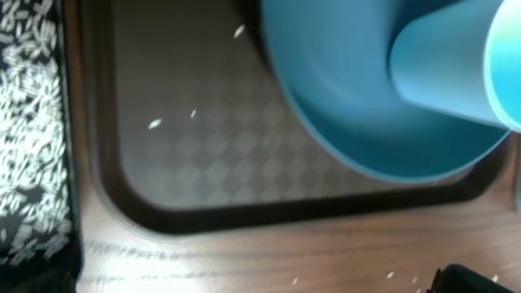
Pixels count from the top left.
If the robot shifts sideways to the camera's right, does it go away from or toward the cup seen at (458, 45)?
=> toward
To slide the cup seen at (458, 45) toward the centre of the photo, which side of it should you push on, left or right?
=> right
